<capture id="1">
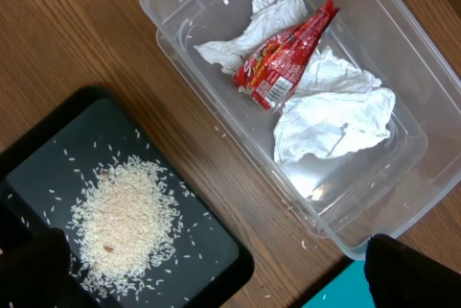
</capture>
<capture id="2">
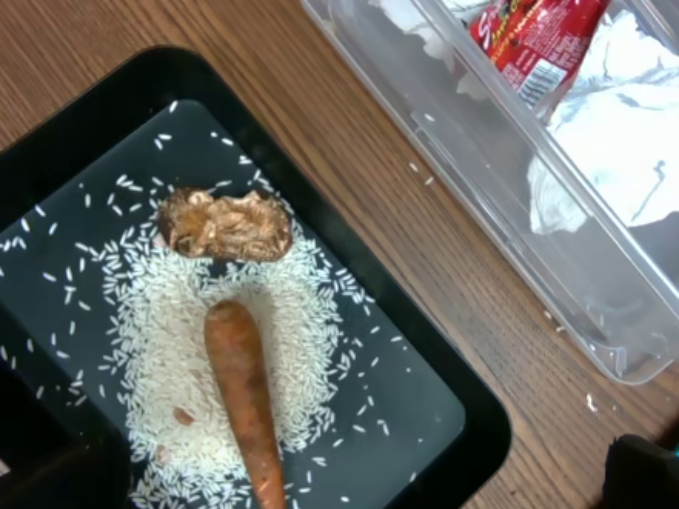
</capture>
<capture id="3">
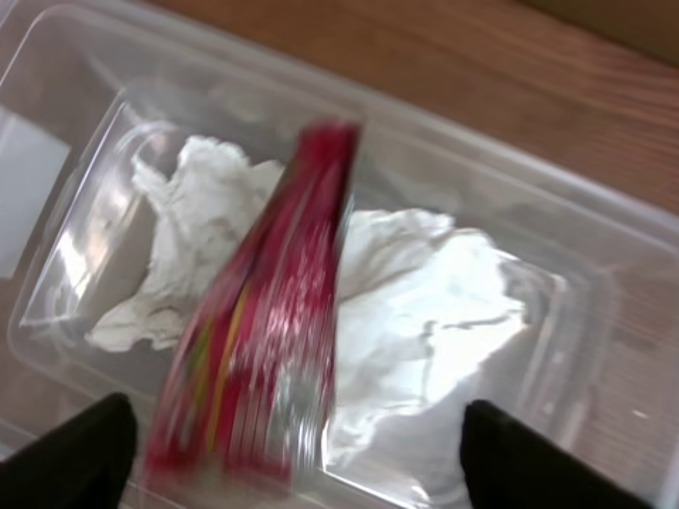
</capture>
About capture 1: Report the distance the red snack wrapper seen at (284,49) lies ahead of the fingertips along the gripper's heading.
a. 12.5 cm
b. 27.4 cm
b

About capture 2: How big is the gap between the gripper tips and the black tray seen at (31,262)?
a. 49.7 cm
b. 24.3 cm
b

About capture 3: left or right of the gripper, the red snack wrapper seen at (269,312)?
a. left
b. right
a

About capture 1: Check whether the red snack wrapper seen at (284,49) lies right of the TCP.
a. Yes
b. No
a

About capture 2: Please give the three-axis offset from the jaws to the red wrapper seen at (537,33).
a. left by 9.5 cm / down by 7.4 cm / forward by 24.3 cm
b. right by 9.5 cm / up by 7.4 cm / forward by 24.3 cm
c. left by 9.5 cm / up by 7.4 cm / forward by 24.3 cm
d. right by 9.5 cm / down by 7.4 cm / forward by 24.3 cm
b

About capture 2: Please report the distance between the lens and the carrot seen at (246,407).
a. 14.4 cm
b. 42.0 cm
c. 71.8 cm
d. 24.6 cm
d

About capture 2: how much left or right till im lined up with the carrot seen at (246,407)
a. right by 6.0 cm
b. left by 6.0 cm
b

